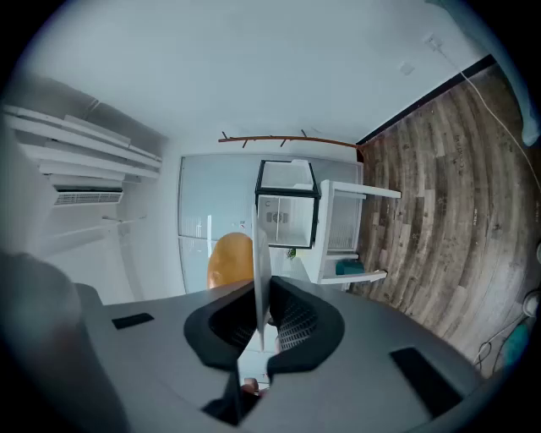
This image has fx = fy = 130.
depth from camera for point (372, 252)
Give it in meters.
About 1.131 meters.
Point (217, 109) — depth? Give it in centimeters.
About 94.1 centimeters.
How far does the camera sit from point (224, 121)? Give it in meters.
About 1.148 meters.
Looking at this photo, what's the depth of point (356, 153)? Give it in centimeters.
About 134.5 centimeters.
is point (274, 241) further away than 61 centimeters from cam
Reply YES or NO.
YES.
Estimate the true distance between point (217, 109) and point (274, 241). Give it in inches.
About 51.2 inches.
